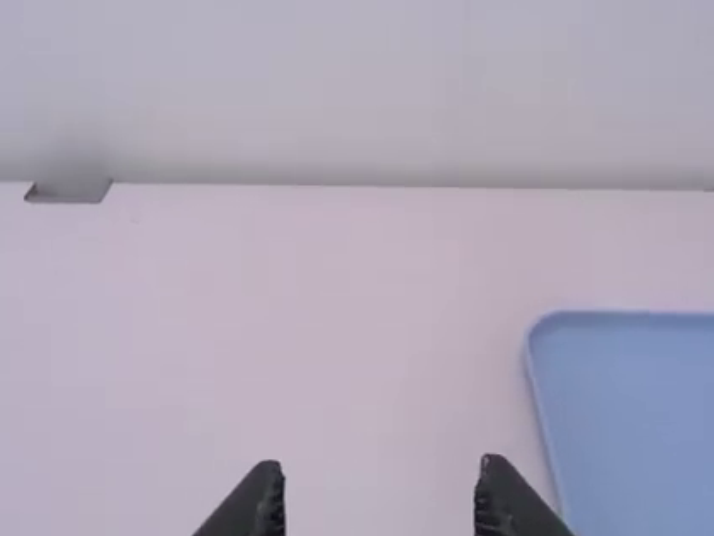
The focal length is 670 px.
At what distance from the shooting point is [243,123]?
1.843ft

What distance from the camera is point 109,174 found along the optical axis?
0.594m

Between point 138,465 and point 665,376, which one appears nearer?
point 138,465

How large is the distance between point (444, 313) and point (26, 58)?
1.270ft

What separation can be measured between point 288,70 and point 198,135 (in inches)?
3.90

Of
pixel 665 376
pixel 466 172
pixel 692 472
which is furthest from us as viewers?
pixel 466 172

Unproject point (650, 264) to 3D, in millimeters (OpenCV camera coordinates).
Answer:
(218, -3, 488)

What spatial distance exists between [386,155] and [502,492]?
50.5 cm

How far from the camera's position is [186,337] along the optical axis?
0.428 m

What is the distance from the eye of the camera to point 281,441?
1.198 ft

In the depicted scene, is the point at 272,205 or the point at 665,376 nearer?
the point at 665,376

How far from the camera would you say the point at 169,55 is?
0.527 m

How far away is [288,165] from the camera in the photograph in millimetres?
585

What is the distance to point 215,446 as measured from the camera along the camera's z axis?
0.362 meters

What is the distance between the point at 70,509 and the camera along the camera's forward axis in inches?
13.10

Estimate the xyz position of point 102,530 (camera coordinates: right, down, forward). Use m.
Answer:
(-0.121, 0.125, 0.325)

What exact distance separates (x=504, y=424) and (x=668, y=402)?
100mm

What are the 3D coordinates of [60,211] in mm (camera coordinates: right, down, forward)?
(-237, -45, 540)

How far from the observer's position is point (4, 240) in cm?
50.8

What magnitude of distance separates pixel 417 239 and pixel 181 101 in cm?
22.6

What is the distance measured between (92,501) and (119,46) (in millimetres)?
349

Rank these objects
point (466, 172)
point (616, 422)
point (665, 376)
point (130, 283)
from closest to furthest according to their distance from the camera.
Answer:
point (616, 422) < point (665, 376) < point (130, 283) < point (466, 172)

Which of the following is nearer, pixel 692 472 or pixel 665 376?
pixel 692 472
